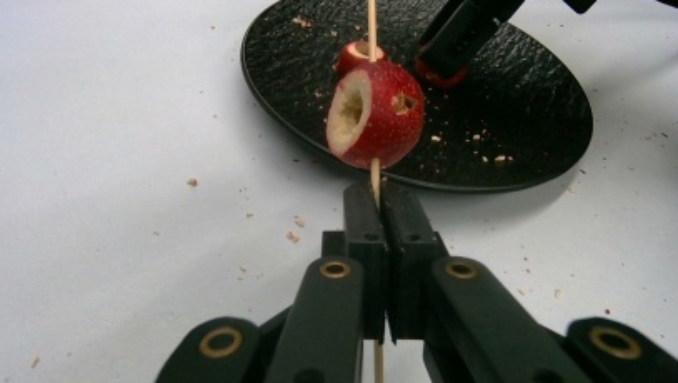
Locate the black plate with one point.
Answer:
[518,115]

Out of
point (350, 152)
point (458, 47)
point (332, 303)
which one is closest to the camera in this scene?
point (332, 303)

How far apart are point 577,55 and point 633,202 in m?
0.166

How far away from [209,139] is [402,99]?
5.17 inches

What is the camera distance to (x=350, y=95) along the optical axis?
0.091 metres

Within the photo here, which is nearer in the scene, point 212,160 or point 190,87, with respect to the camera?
point 212,160

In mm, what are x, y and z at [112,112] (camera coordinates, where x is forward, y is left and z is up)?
(190, 120, 42)

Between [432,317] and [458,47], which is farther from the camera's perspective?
[458,47]

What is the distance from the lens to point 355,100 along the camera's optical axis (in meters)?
0.091

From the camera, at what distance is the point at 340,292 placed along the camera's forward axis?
0.064 m

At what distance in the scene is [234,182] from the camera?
170 mm

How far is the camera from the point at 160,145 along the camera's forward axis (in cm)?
17.9

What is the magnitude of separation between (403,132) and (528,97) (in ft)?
0.595

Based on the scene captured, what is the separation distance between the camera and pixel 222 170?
17.4cm

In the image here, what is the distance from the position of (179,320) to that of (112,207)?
0.061 m

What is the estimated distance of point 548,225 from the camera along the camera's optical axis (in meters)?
0.179

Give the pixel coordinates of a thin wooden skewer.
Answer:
[372,25]

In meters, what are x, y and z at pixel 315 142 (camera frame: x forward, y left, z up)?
(0.161, 0.010, 0.022)

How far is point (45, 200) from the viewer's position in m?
0.151
